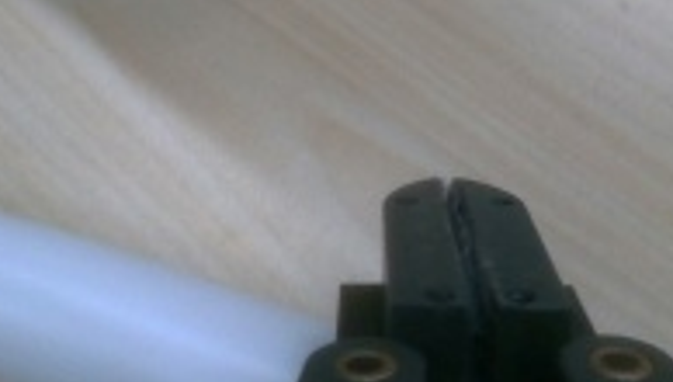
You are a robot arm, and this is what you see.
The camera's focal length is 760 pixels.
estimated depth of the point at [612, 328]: 0.127 m
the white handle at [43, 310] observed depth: 0.115 m
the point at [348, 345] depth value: 0.074 m
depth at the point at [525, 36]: 0.153 m
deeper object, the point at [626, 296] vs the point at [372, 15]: The point at [372, 15]
